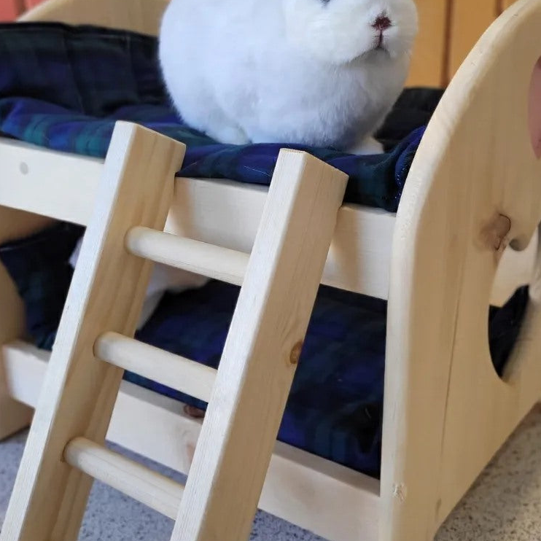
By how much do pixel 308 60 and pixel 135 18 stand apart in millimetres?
693

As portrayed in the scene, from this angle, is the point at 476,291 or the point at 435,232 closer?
the point at 435,232

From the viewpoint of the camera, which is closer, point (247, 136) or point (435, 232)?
point (435, 232)

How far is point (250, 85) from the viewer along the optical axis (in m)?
0.83

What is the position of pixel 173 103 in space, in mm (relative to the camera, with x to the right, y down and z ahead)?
(-153, -262, 1051)

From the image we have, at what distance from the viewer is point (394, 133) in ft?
3.33

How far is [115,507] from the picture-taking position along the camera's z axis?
100 centimetres

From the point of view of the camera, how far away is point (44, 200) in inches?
37.3

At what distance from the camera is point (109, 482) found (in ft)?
2.41

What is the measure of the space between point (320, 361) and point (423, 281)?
13.5 inches

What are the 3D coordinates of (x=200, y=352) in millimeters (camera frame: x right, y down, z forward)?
(-99, 116, 960)

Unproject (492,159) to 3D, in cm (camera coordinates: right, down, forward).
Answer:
(23, -12, 69)

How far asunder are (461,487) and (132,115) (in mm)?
755

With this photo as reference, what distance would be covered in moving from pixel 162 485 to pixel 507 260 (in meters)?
1.10

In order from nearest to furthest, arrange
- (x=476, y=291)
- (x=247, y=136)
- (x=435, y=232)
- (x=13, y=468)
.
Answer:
(x=435, y=232) → (x=476, y=291) → (x=247, y=136) → (x=13, y=468)

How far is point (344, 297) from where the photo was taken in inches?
45.0

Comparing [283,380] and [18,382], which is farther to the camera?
[18,382]

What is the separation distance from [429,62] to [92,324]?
185 centimetres

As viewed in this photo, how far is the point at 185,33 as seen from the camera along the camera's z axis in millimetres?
940

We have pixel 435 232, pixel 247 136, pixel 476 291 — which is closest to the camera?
pixel 435 232

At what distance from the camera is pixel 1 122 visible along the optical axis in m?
0.98

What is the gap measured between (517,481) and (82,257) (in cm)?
73

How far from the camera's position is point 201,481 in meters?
0.64
